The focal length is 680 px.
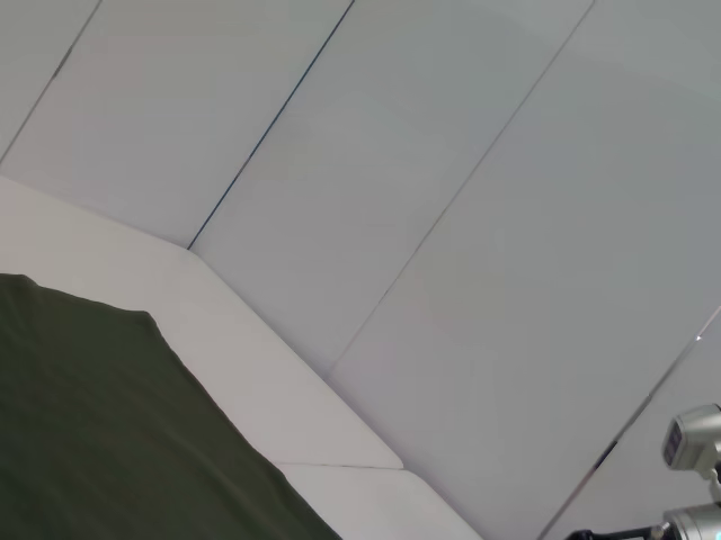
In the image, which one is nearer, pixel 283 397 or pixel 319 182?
pixel 283 397

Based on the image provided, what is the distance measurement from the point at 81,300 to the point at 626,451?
2.094 ft

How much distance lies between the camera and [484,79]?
1021 mm

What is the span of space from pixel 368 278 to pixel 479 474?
329mm

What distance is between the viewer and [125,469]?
505 millimetres

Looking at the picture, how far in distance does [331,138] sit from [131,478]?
2.474 feet

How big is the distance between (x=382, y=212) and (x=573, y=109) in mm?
311

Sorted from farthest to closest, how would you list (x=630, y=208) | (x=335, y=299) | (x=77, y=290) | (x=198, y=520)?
(x=335, y=299) → (x=630, y=208) → (x=77, y=290) → (x=198, y=520)

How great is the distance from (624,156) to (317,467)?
21.74 inches

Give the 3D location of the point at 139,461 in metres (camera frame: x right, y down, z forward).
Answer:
(-0.162, 0.143, 0.525)

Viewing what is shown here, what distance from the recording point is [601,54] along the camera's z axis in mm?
939

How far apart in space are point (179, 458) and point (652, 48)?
0.773 m

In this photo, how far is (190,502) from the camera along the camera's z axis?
20.49 inches

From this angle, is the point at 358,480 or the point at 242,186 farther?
the point at 242,186

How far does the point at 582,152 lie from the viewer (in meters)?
0.924

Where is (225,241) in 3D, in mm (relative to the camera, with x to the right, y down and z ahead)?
(-224, -59, 1212)

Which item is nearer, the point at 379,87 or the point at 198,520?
the point at 198,520

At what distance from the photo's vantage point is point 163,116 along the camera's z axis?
105.2 centimetres

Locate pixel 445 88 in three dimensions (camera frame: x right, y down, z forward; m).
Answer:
(0.141, -0.285, 1.051)

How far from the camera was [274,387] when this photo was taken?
87.7cm

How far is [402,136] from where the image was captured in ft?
3.521

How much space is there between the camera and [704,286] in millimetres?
812

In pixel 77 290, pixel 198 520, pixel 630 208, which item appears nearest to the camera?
pixel 198 520
